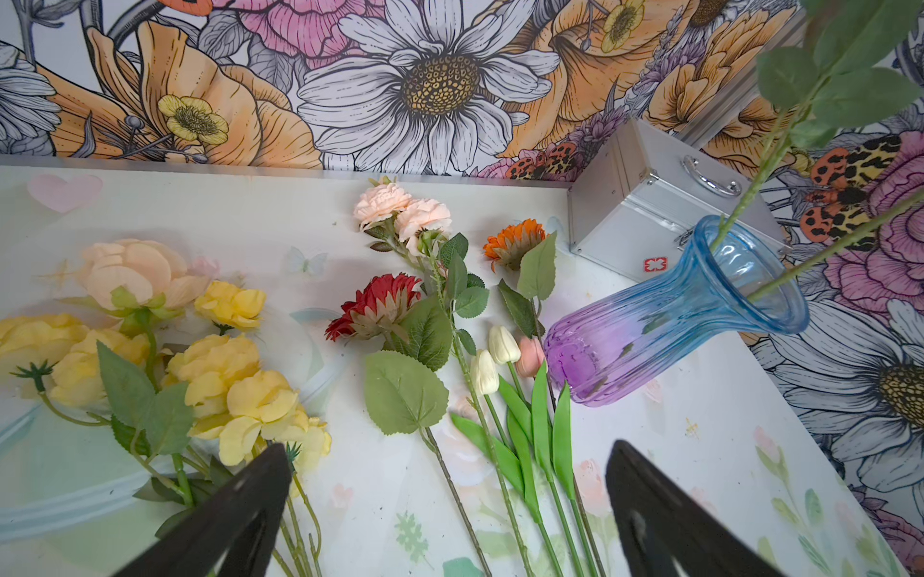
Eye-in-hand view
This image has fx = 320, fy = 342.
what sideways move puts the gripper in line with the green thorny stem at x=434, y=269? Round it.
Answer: left by 2 cm
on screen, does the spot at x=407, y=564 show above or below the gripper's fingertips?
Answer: below
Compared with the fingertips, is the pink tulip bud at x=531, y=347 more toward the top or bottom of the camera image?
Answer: top
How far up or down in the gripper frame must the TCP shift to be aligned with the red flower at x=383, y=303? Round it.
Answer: down by 7 cm
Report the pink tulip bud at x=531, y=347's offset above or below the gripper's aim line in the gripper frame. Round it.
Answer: down by 14 cm
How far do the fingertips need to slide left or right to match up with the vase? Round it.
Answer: right by 16 cm
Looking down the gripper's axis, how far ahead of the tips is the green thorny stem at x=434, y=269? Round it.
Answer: roughly 28 cm
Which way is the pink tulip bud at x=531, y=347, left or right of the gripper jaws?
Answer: right
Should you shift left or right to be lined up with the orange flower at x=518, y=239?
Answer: right
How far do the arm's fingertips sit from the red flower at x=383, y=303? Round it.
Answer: roughly 22 cm
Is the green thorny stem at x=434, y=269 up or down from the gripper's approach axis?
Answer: down
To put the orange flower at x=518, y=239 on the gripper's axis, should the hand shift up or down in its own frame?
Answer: down
